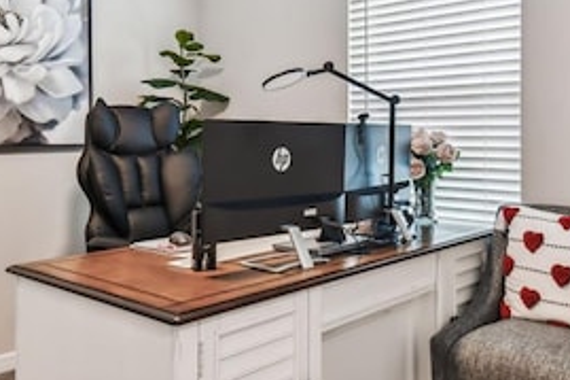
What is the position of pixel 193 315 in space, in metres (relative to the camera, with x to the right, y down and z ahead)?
(-0.20, 0.28, 1.42)

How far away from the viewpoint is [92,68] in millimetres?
3418

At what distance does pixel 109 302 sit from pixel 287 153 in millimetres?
664

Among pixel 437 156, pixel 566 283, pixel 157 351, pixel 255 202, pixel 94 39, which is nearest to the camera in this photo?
pixel 157 351

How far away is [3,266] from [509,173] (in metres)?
2.51

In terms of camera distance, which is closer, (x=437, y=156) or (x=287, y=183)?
(x=287, y=183)

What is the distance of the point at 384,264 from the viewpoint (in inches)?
80.1

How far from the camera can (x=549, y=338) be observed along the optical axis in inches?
80.7

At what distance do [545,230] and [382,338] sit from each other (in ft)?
2.35

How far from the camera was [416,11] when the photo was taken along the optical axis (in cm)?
296

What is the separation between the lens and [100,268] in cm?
183

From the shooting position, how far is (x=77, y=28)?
10.8 feet

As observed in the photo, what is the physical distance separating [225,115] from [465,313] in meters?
2.13

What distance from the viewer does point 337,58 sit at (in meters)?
3.31

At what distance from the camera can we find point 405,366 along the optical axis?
2.30 m

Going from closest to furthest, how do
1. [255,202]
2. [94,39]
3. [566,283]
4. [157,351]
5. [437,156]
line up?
[157,351] < [255,202] < [566,283] < [437,156] < [94,39]

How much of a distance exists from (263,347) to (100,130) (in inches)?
64.0

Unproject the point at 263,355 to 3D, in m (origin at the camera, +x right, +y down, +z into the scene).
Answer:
(-0.05, 0.42, 1.64)

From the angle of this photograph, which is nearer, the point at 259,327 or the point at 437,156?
the point at 259,327

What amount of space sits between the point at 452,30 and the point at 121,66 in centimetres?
192

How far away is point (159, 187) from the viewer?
307cm

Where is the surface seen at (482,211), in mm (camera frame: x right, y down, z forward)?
(896, 87, 2812)

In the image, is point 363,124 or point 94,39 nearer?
point 363,124
